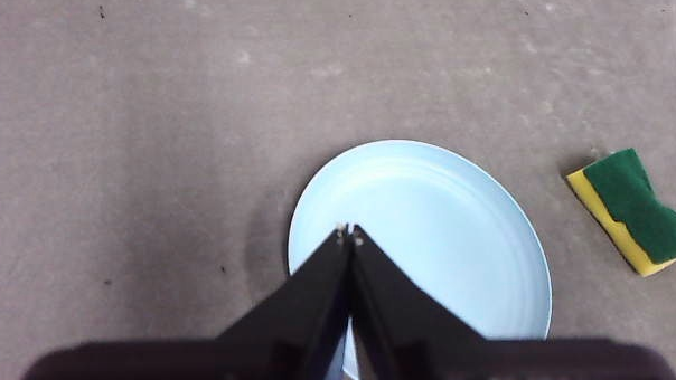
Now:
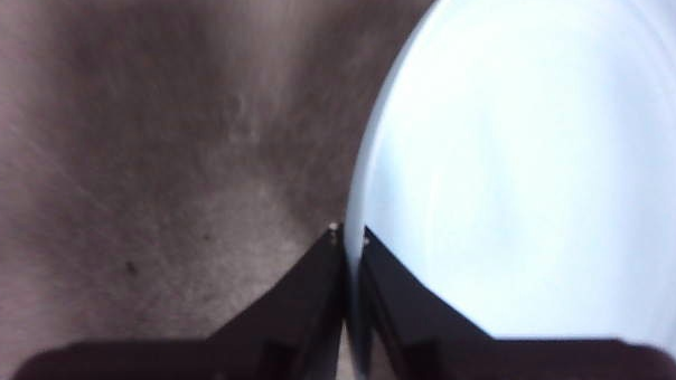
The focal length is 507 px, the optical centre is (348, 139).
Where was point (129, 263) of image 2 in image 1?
[220, 267]
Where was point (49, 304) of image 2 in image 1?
[179, 284]
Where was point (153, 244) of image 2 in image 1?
[234, 258]
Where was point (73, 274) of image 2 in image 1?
[192, 270]
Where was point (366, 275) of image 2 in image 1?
on the gripper
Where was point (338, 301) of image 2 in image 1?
on the gripper
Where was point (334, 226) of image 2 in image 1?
on the gripper
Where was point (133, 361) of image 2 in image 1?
on the gripper
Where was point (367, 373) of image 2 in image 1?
on the gripper
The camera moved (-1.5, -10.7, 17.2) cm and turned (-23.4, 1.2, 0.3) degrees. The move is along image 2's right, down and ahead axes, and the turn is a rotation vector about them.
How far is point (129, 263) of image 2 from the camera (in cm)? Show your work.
Same point in image 1: (220, 267)
Lens distortion: small
Corrected for the turn = (220, 267) rotated by (23.4, -1.2, -0.3) degrees = (211, 57)
Disparity in y = 57 - 263 = -206 px
Pixels from centre = 57 - 139 = -82 px
Depth = (focal length * move down - pixels from centre * move ahead) / disparity = (507 * (-10.7) - (-82) * 17.2) / (-206) = (-5424.9 - (-1410.4)) / (-206) = -4014.5 / (-206) = 19.5 cm
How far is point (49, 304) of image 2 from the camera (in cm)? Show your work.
Same point in image 1: (179, 284)
Lens distortion: small
Corrected for the turn = (179, 284) rotated by (23.4, -1.2, -0.3) degrees = (173, 74)
Disparity in y = 74 - 304 = -230 px
Pixels from centre = 74 - 139 = -65 px
Depth = (focal length * move down - pixels from centre * move ahead) / disparity = (507 * (-10.7) - (-65) * 17.2) / (-230) = (-5424.9 - (-1118)) / (-230) = -4306.9 / (-230) = 18.7 cm
